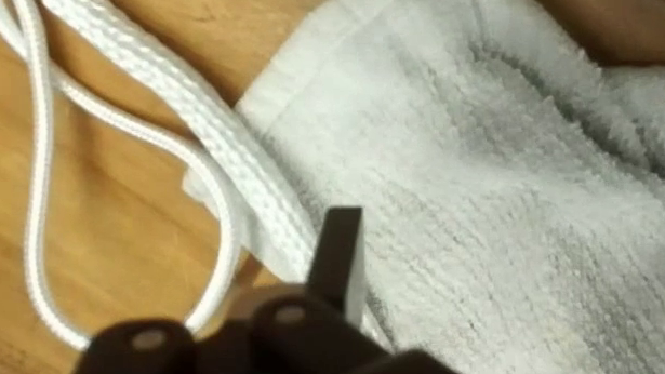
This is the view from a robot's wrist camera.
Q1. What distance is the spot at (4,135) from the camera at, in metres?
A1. 0.293 metres

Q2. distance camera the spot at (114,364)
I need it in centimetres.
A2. 10.8 centimetres

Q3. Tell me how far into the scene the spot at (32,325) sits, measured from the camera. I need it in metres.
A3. 0.324 metres

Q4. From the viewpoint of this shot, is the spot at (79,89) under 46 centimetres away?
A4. yep

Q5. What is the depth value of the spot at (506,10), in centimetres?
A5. 19.6 centimetres

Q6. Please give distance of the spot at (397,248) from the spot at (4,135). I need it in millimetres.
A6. 151 millimetres

